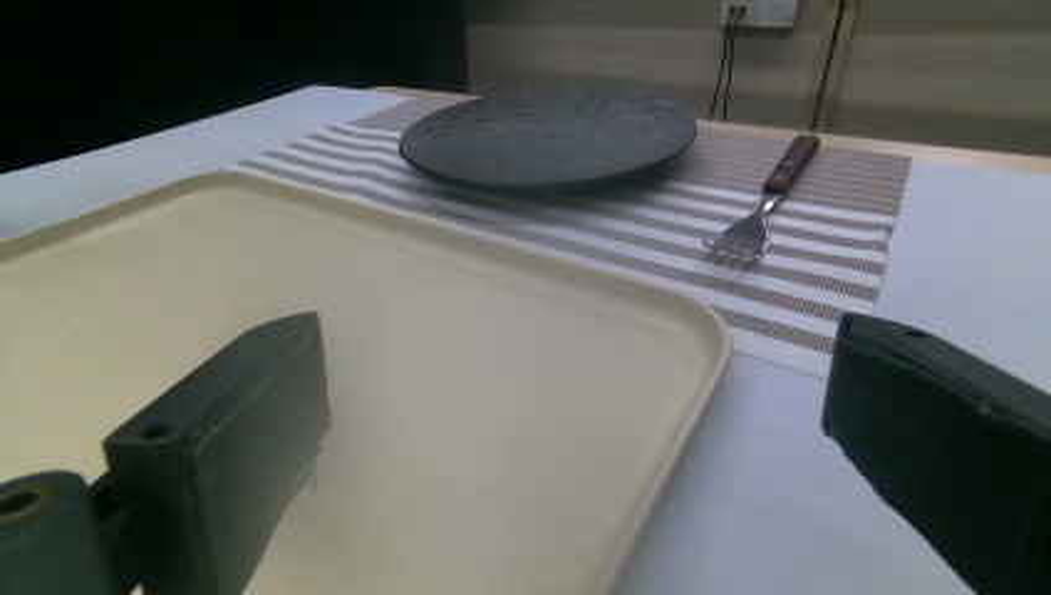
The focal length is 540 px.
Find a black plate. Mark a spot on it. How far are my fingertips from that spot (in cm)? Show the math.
Where the fingertips would meet: at (567, 328), depth ≈ 11.2 cm
Black plate: at (524, 140), depth ≈ 40.9 cm
Ahead = object depth - fingertip depth = 40.9 - 11.2 = 29.7 cm
Right of the fingertips ≈ -0.9 cm
Down from the fingertips ≈ -12.6 cm
Straight-line distance = √(ahead² + right² + down²) = √(29.7² + (-0.9)² + (-12.6)²) = 32.3 cm
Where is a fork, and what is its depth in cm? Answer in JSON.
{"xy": [742, 241], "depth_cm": 27.4}
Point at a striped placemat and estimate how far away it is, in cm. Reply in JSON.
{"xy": [633, 224], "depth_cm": 29.8}
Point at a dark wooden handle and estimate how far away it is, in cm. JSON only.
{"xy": [782, 179], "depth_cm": 31.8}
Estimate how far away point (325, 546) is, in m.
0.15
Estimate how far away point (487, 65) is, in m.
1.62
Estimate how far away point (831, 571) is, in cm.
13.5
